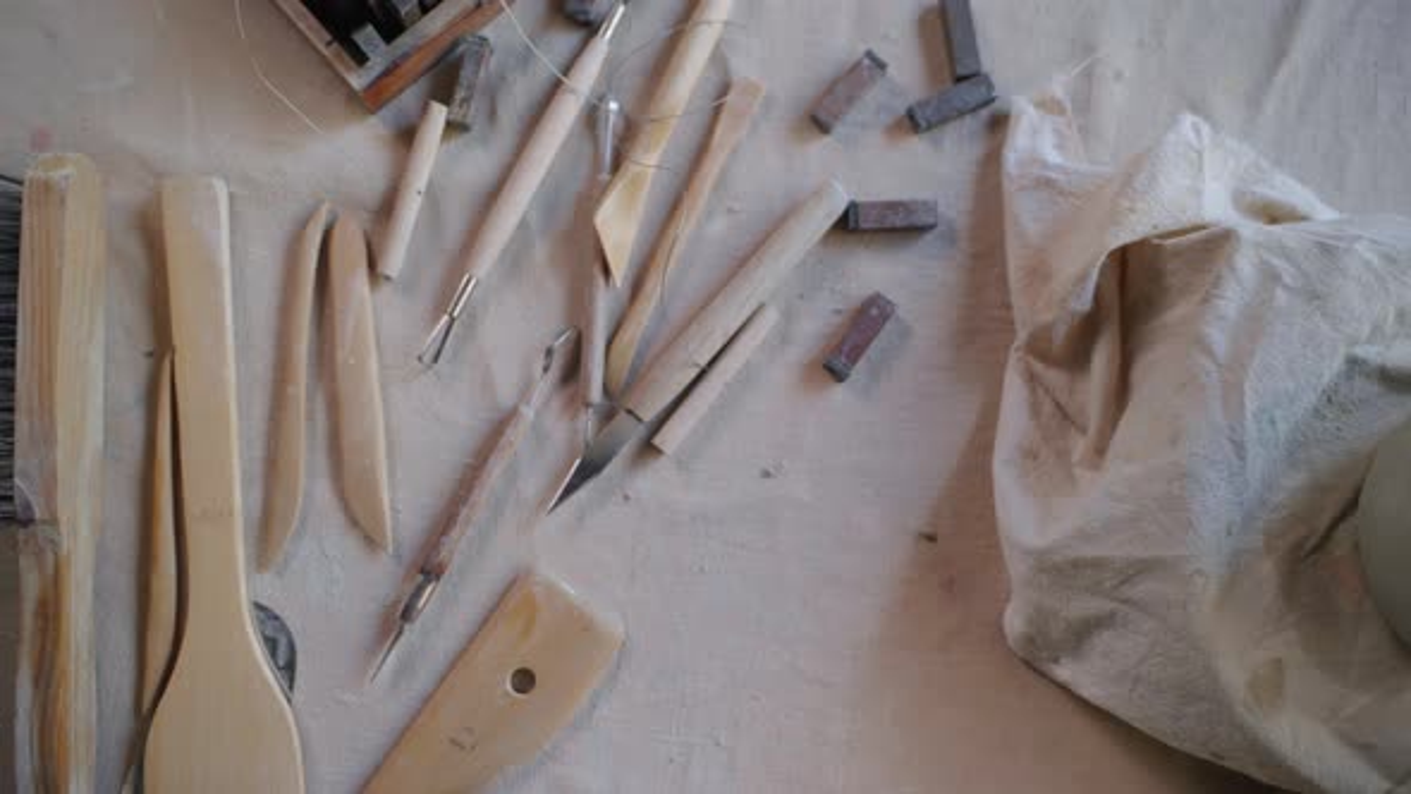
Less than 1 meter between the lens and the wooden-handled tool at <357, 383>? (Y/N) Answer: Y
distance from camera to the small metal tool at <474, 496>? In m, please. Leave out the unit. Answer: 0.614
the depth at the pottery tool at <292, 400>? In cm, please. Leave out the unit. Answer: 61.5
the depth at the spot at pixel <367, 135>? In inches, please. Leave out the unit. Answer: 25.5
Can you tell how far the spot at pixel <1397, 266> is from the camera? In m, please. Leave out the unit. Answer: 0.554
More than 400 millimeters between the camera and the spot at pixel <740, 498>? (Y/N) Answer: Y
